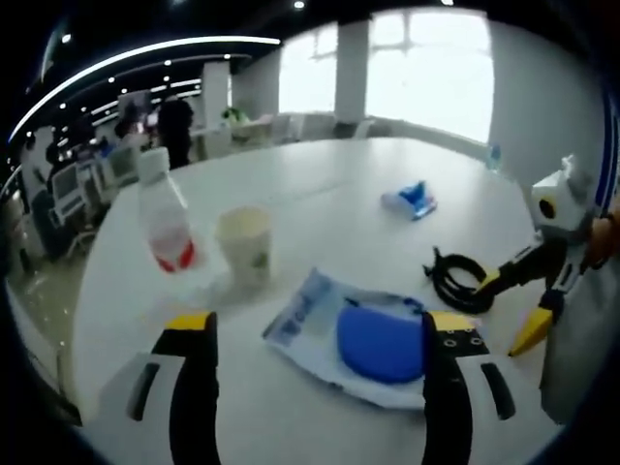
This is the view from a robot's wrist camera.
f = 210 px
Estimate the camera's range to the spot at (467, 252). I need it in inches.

11.9

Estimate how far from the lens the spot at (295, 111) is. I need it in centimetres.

368.2

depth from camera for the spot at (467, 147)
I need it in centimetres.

169.1

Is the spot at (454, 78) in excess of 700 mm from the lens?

Yes

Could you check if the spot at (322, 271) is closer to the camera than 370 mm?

Yes

